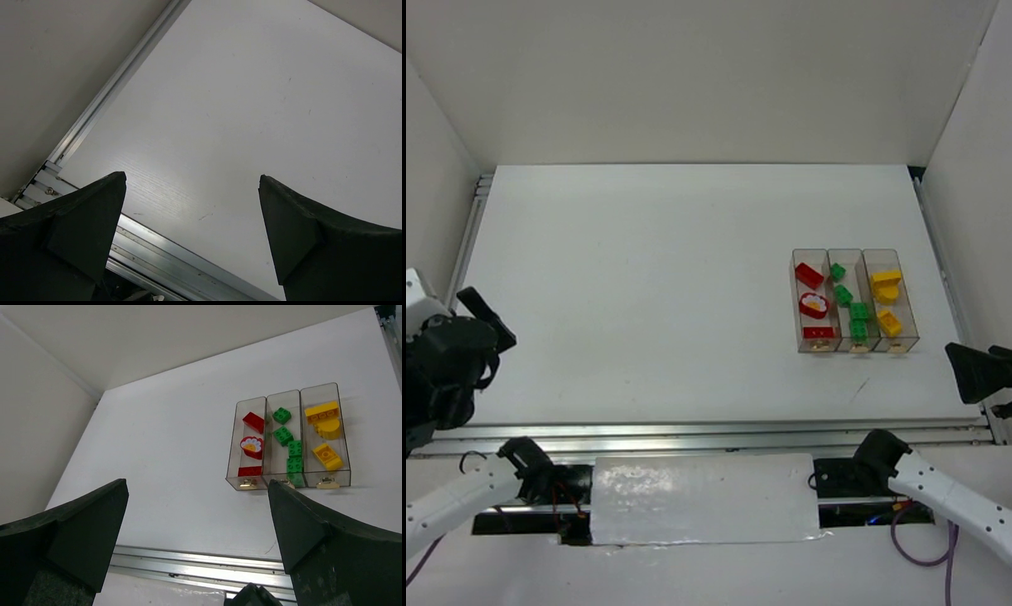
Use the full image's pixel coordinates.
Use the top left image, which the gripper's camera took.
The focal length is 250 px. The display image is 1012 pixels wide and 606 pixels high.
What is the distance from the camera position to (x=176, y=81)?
519mm

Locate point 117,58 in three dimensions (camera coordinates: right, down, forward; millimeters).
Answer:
(-179, -203, 529)

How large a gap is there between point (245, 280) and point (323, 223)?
0.407 m

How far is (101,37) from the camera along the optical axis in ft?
1.468

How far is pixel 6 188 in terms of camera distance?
0.408 metres

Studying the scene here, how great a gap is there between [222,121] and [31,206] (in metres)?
0.384

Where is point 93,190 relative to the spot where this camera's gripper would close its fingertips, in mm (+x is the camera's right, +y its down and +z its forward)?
(-42, 0, -39)

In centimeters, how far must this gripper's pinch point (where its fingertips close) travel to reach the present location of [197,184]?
31.6

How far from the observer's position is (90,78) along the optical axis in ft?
1.566

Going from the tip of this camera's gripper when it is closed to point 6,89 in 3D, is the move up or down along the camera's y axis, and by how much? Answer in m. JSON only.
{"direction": "up", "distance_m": 0.100}

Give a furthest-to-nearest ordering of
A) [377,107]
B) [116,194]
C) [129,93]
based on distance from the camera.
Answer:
[377,107] > [129,93] > [116,194]

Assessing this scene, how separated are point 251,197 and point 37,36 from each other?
16.63 inches

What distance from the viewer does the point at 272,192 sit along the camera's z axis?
0.122 metres

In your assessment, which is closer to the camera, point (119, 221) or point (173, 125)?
point (119, 221)

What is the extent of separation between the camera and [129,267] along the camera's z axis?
413 mm

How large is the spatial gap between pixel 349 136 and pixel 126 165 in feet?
1.578

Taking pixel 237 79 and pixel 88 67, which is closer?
pixel 88 67

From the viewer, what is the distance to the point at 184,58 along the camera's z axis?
538 millimetres

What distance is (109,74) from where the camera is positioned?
52.4cm

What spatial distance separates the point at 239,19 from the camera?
597 mm

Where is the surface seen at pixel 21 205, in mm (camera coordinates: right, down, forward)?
(-310, 90, 422)

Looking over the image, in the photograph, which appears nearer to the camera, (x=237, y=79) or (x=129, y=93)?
(x=129, y=93)

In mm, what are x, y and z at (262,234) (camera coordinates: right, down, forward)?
(115, 151, 456)

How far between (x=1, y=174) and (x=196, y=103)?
1.166 feet

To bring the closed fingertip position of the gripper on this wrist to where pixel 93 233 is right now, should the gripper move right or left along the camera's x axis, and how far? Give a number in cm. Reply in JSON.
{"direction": "left", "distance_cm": 4.1}

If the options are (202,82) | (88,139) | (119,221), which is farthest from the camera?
(202,82)

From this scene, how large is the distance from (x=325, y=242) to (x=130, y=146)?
0.428 m
